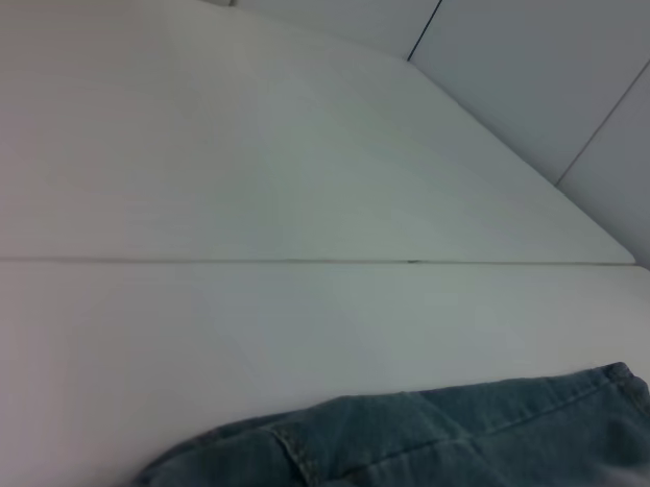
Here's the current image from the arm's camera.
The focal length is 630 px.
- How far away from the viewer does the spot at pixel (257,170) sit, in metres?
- 0.579m
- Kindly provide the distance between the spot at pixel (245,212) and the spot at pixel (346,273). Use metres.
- 0.096m
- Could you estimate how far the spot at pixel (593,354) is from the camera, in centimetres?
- 59.8cm
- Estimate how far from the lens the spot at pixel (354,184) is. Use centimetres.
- 65.6cm
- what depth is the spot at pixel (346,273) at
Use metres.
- 0.508m
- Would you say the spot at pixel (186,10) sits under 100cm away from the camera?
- Yes
